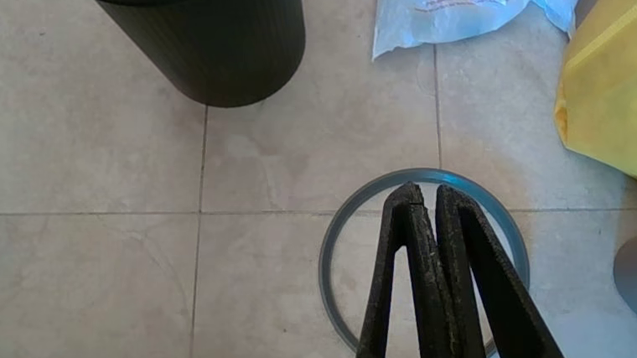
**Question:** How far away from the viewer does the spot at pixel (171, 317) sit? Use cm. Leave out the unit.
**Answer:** 66.3

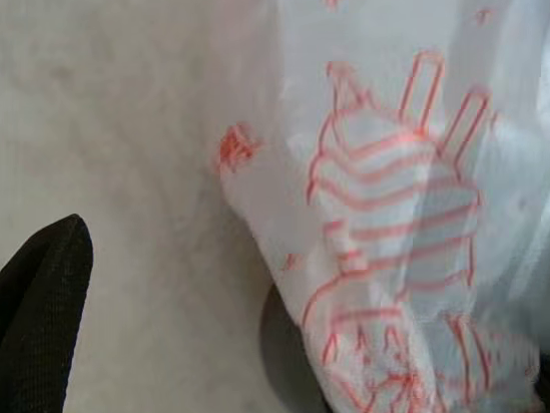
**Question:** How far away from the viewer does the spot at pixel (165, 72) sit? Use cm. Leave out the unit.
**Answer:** 63.9

